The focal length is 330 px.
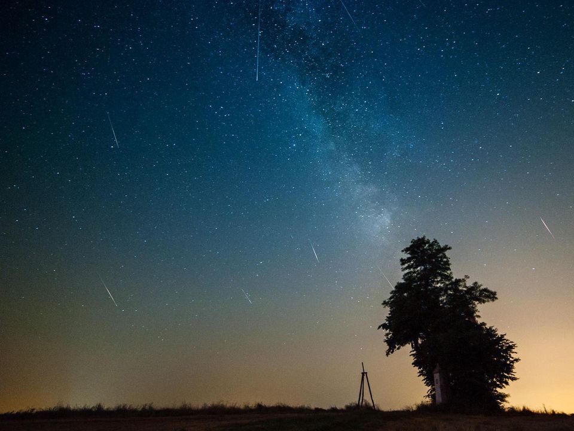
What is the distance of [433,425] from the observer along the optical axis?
533 inches

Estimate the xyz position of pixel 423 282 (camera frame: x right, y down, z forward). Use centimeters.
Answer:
(1145, 580, 2711)

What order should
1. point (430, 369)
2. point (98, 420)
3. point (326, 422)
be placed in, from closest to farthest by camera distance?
point (326, 422) → point (98, 420) → point (430, 369)

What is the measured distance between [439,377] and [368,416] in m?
8.52

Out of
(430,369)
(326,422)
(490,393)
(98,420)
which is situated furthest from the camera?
(430,369)

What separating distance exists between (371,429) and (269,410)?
40.5ft

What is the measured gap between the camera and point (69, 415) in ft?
65.7

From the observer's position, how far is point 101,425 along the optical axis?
15.4m

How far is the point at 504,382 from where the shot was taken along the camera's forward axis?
20.7 meters

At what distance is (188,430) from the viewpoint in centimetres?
1308

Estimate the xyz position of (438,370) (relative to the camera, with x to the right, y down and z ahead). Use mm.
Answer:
(10873, 11172, 23027)

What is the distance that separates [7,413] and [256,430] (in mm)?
17038

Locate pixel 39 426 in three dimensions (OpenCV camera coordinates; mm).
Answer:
(-10977, 9493, 15467)

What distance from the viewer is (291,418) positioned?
1623 cm

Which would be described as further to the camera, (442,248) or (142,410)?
(442,248)

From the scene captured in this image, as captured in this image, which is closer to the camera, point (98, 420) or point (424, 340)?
point (98, 420)

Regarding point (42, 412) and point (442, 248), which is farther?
point (442, 248)

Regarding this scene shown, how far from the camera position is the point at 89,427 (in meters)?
14.7

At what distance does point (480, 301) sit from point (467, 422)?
44.0 feet

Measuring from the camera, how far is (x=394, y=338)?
26.8m

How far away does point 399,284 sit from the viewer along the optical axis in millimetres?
28241

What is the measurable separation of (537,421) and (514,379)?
6561 millimetres

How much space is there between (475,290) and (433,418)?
496 inches
